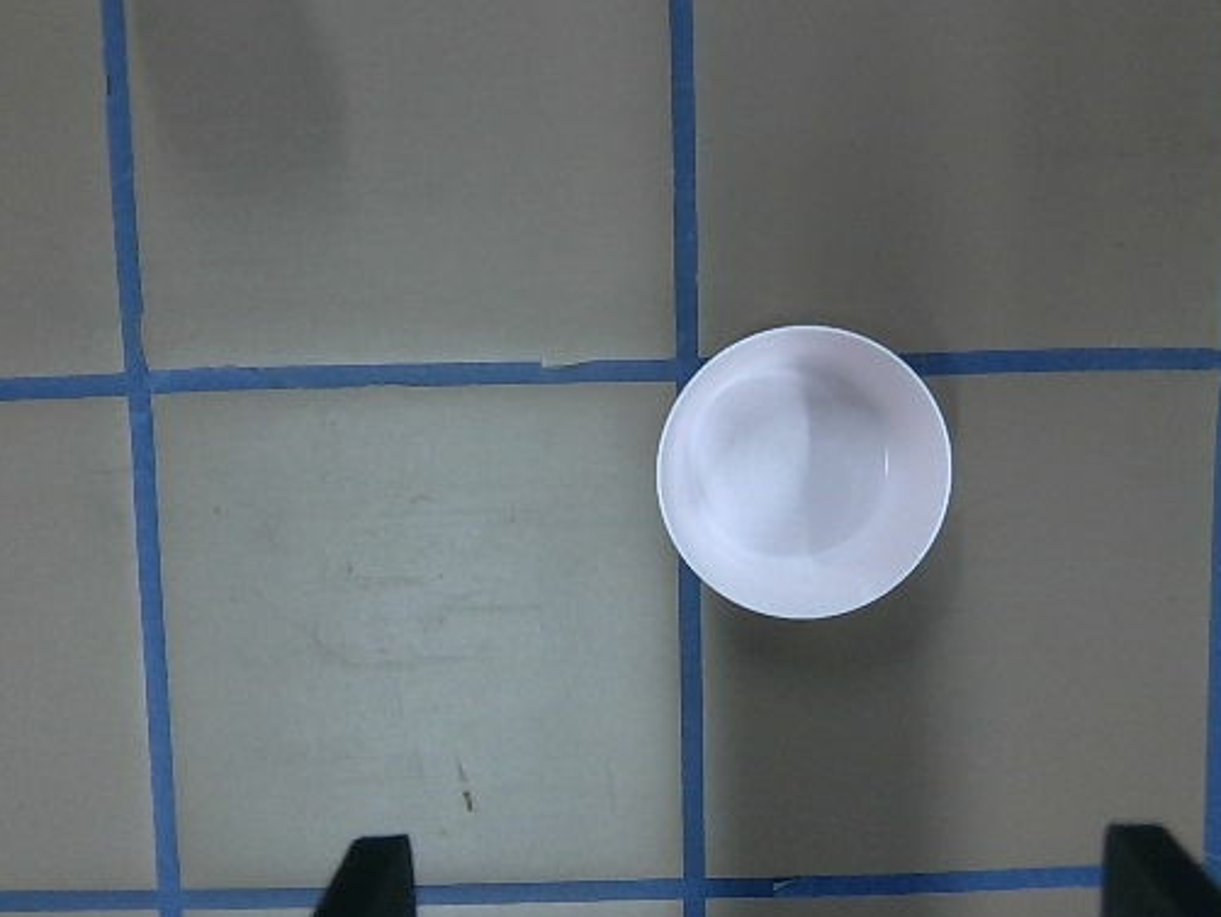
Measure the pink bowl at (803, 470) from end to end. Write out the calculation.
Physical size ≈ 11.9 cm
Edges: (657, 473), (952, 473)
Size in the image = 952 - 657 = 295 px
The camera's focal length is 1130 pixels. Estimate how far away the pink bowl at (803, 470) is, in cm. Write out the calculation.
Distance = focal length · physical size / size in the image = 1130 · 11.9 / 295 = 45.6 cm
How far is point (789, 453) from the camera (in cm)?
49.4
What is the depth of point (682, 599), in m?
0.503
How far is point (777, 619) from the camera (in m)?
0.504
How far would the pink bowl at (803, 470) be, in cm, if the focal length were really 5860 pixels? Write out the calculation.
Distance = focal length · physical size / size in the image = 5860 · 11.9 / 295 = 236.4 cm
